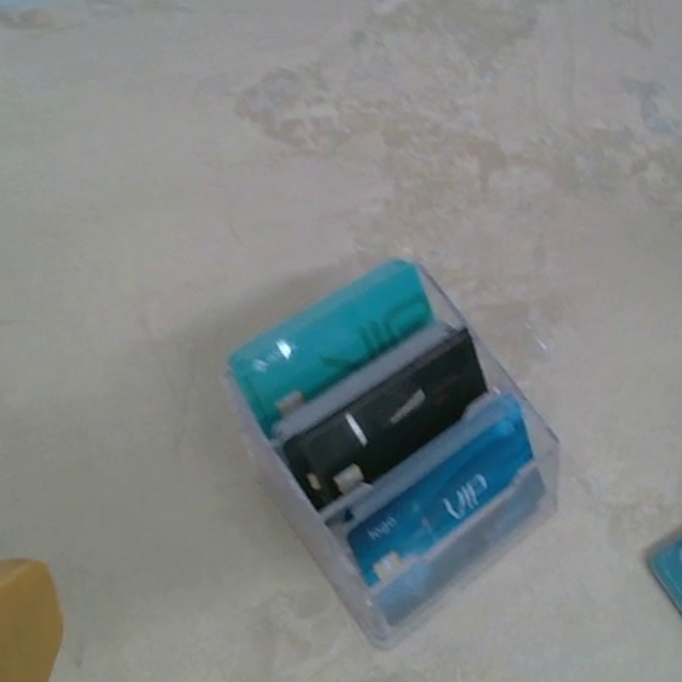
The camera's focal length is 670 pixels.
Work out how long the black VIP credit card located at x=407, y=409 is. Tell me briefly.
Maybe 0.091 metres.
